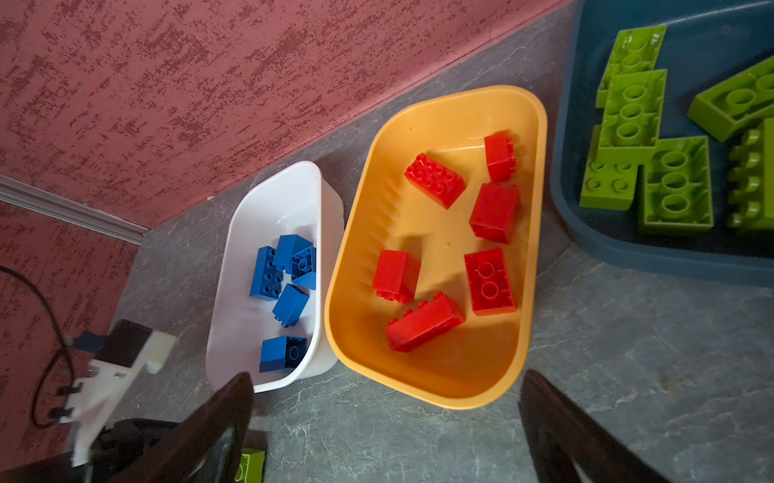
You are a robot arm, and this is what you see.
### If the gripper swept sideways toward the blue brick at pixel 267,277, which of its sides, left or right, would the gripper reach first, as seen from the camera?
right

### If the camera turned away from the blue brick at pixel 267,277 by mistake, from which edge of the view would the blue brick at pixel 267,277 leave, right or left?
left

